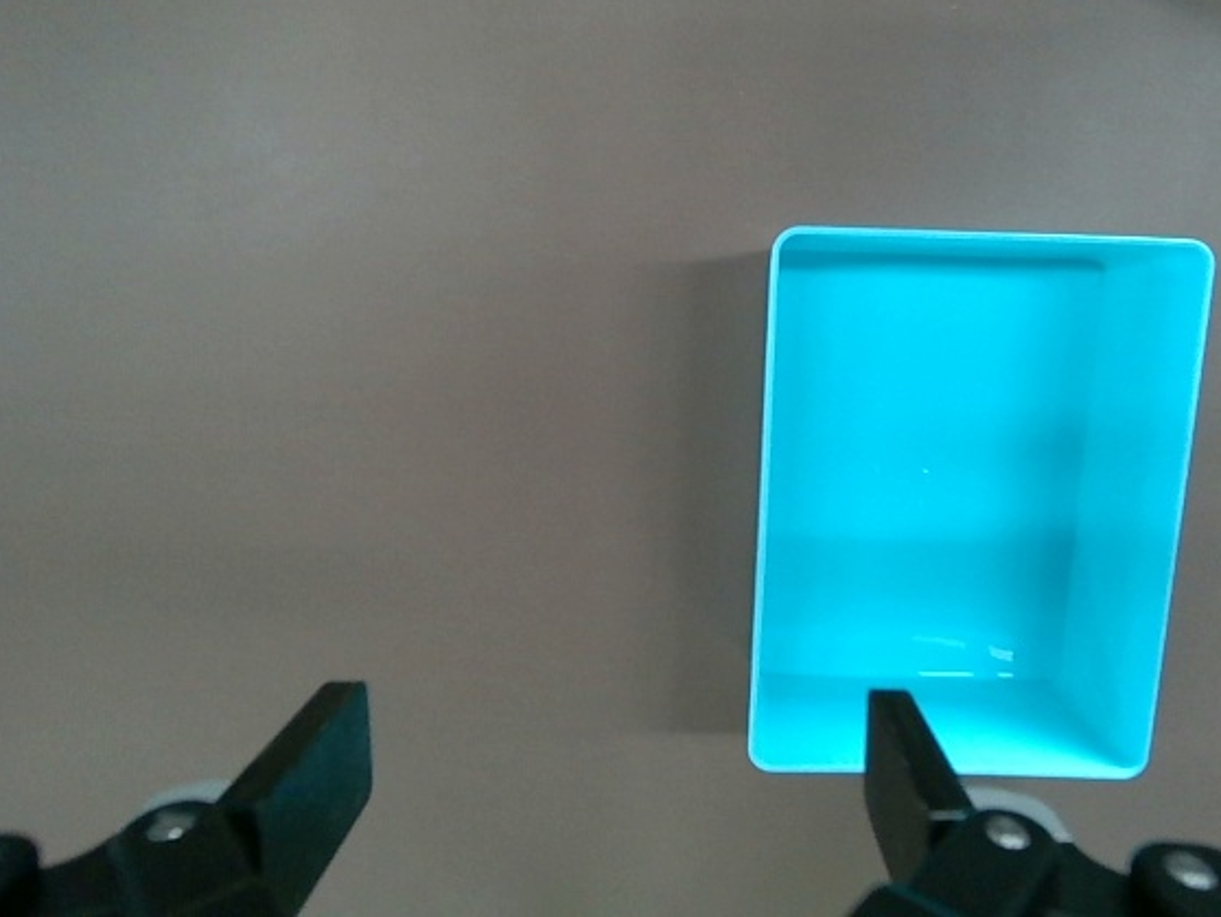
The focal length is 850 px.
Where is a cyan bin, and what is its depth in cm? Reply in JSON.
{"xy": [808, 502], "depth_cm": 58.3}
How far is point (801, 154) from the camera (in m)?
0.545
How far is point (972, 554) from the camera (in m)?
0.589
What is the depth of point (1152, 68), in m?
0.535
